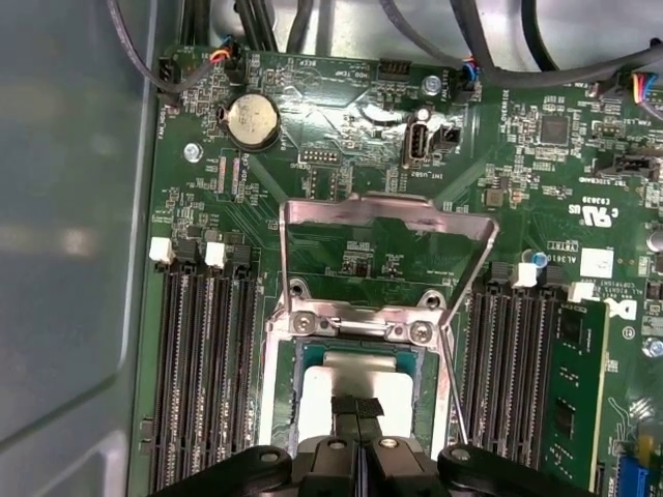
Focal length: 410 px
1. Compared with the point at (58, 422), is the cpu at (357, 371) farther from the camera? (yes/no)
Yes
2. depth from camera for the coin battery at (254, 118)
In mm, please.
I'd say 161 millimetres.
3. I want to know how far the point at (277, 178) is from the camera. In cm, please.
17 centimetres, roughly.
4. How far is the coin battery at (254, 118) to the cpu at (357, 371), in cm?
I get 11 centimetres.
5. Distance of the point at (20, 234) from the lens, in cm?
Around 10 centimetres.
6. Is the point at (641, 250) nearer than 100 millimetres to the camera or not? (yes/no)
No
